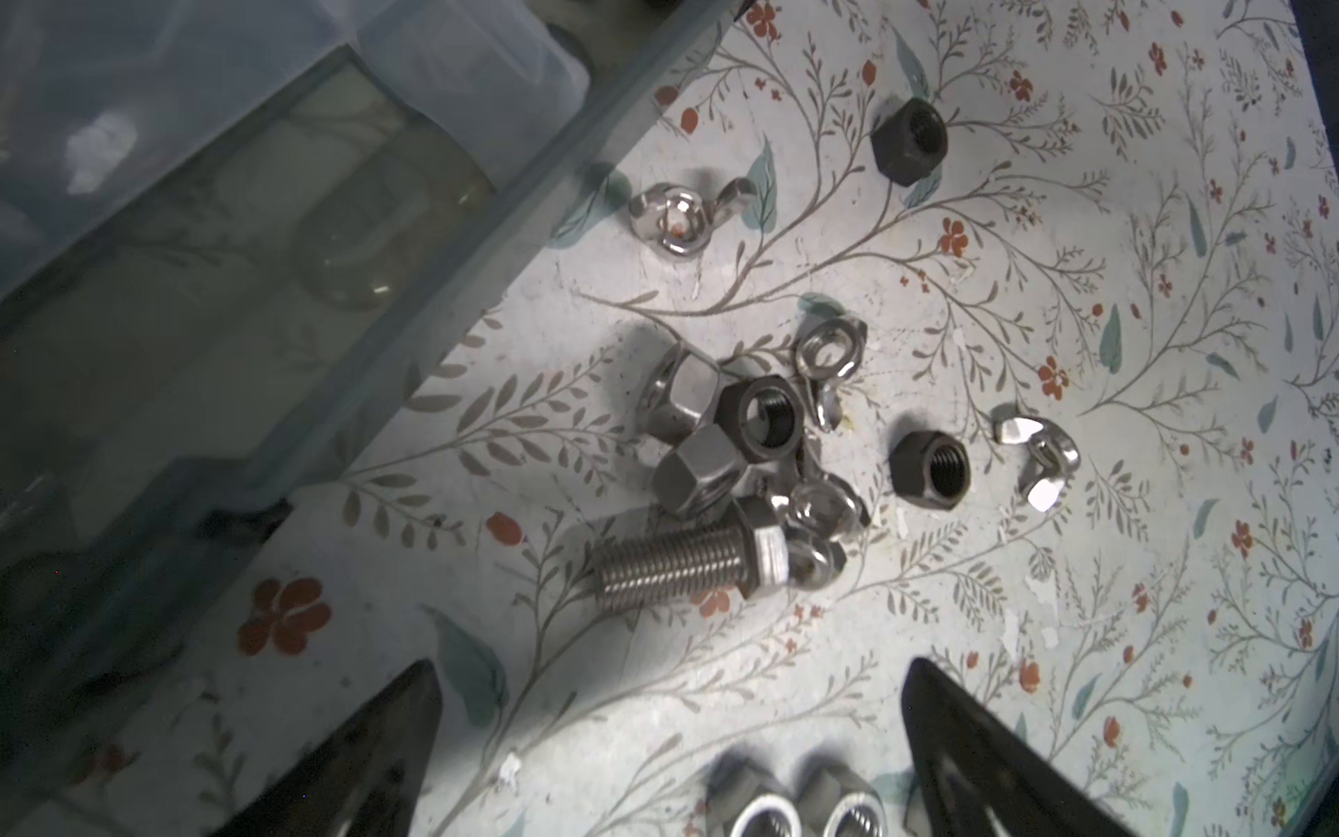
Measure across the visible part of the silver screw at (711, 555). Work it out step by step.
True span ≈ 4.9 cm
Endpoints: (597, 589), (784, 534)
Span in the image = sqrt((784 - 597)^2 + (589 - 534)^2) = 195 px
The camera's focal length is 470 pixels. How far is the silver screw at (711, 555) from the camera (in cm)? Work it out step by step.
Distance = focal length * true span / span in the image = 470 * 4.9 / 195 = 11.8 cm
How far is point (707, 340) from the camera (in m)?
0.145
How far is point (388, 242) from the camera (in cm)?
11.4
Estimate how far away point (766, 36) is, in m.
0.162
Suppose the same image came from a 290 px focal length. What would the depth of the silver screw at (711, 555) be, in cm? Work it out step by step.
Distance = focal length * true span / span in the image = 290 * 4.9 / 195 = 7.3 cm
